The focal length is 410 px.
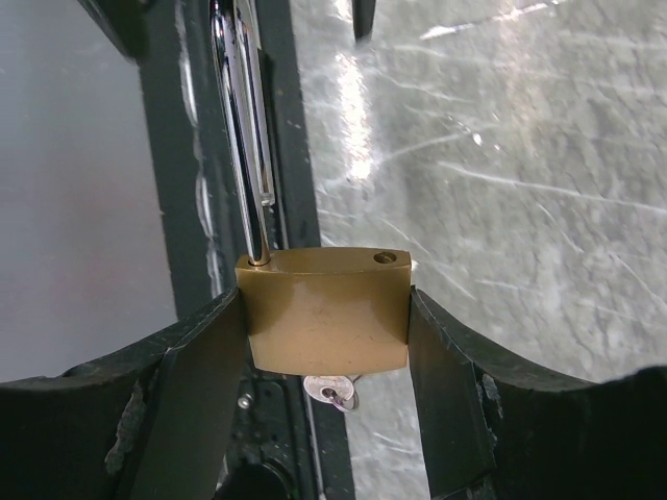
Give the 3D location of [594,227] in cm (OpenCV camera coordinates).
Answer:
(17.8, -1.4, 28.5)

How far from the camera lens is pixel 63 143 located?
42.1 cm

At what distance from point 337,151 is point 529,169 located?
0.485 ft

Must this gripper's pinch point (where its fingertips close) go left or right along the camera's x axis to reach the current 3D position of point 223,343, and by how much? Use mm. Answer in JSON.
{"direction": "left", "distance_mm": 27}

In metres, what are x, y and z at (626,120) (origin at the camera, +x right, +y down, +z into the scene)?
(0.194, -0.087, 0.275)

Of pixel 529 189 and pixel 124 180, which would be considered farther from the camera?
pixel 124 180

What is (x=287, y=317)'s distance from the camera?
13.4 cm

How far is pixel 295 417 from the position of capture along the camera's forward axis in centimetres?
36.1

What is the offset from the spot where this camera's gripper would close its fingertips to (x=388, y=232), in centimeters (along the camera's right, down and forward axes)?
(4.3, -3.1, 17.9)

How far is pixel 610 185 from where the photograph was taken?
0.920 feet

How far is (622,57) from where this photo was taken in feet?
0.90

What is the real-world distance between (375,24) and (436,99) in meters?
0.08

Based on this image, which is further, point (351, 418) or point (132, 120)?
point (132, 120)

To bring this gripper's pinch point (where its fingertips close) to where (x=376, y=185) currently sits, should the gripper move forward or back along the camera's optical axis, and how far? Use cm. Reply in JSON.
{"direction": "forward", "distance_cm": 18.0}

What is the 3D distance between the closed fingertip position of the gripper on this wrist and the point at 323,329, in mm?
16

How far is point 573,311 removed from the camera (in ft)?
0.96

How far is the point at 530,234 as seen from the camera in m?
0.30

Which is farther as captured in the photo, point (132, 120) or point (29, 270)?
point (29, 270)

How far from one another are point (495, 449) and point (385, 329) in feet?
0.25

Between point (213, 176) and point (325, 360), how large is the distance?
0.27 metres

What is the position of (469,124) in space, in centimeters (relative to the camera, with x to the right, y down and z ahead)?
(9.6, -9.2, 30.5)

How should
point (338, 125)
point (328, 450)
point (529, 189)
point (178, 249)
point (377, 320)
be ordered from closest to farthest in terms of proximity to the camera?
point (377, 320), point (529, 189), point (338, 125), point (328, 450), point (178, 249)

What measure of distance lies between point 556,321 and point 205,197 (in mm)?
306

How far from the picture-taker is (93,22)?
399 mm

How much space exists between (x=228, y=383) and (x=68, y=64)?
44.5cm

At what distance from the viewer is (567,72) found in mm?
284

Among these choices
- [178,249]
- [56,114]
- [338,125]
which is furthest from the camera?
[56,114]
